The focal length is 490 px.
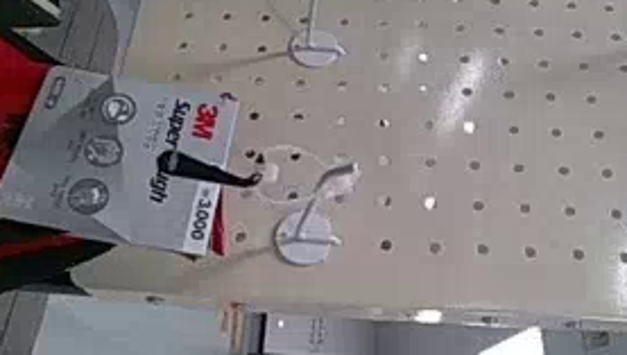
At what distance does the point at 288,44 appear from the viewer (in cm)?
36.1

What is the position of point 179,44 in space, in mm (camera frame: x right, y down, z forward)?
(-97, -96, 359)

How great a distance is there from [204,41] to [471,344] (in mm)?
2311

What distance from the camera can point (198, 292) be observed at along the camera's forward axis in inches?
10.82

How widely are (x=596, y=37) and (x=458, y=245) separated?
206 mm

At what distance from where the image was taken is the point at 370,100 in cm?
34.0

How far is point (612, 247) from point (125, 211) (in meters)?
0.277

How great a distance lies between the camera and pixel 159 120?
0.217m

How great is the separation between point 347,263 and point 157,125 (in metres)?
0.134

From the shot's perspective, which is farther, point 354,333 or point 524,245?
point 354,333

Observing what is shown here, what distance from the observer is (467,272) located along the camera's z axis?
285 millimetres

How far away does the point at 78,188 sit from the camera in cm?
19.7

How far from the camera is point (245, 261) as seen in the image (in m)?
0.284

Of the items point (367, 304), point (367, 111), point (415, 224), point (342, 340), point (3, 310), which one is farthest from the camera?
point (342, 340)

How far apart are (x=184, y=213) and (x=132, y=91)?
0.063 metres

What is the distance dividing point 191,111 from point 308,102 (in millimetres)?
129

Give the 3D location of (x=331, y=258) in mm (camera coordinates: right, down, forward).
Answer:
(11, 48, 286)

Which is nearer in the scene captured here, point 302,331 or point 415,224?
point 415,224

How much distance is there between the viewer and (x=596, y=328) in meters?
0.288

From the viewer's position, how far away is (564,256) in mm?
291

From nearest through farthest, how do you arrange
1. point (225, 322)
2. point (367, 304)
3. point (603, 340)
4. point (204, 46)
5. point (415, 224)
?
point (367, 304) → point (415, 224) → point (204, 46) → point (603, 340) → point (225, 322)

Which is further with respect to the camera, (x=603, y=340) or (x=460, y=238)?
(x=603, y=340)

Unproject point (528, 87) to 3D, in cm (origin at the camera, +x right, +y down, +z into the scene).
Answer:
(15.0, -6.3, 34.9)
